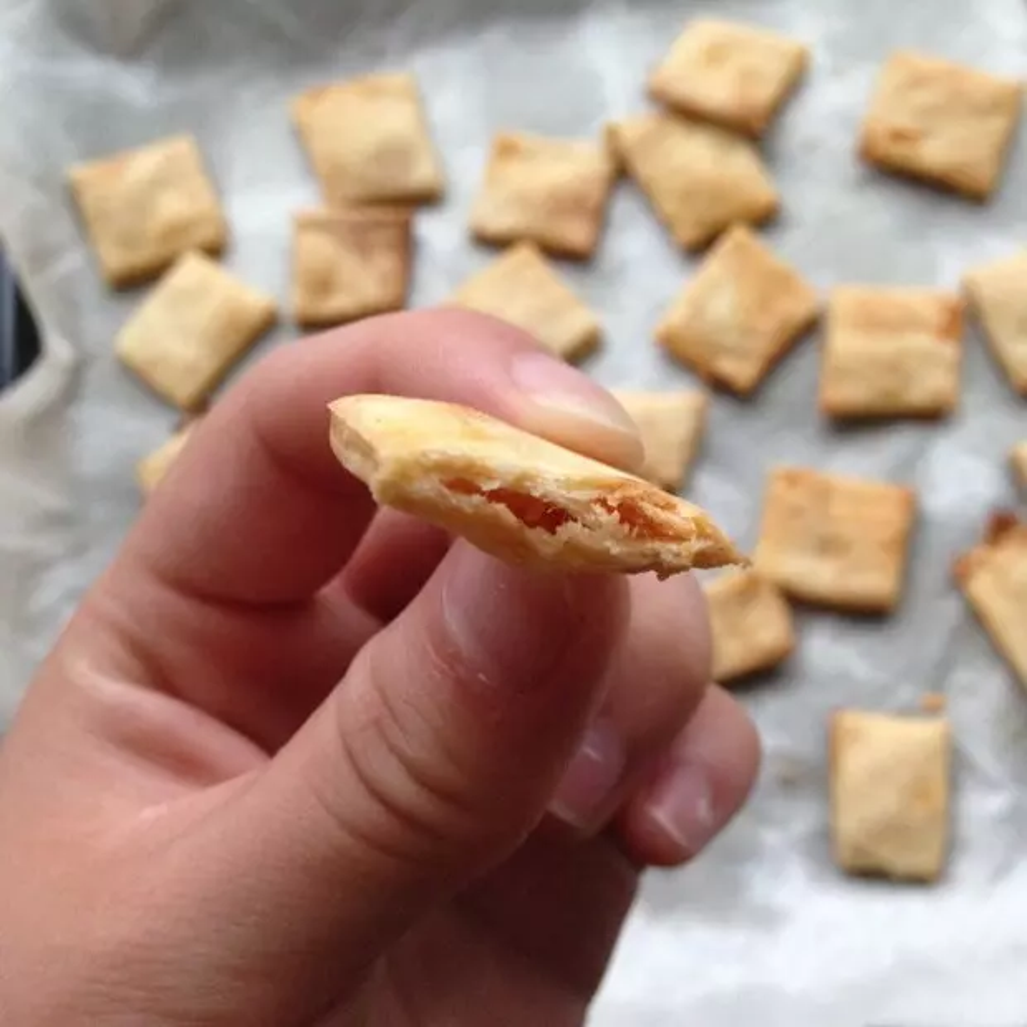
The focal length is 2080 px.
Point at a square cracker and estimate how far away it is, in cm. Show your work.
Pixel: (890, 794)
Edges: (883, 714), (896, 878)
Apparent size = √((896 - 883)² + (878 - 714)²) = 165 px
True size ≈ 3.2 cm
Distance from the camera = focal length · true size / apparent size = 2080 · 3.2 / 165 = 40.3 cm
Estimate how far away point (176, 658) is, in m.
0.310
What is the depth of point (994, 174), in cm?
44.0
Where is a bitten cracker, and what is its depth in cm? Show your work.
Pixel: (517, 489)
Edges: (332, 426), (736, 562)
Apparent size = √((736 - 332)² + (562 - 426)²) = 426 px
True size ≈ 4.3 cm
Distance from the camera = focal length · true size / apparent size = 2080 · 4.3 / 426 = 21.0 cm
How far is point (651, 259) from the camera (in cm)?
45.3
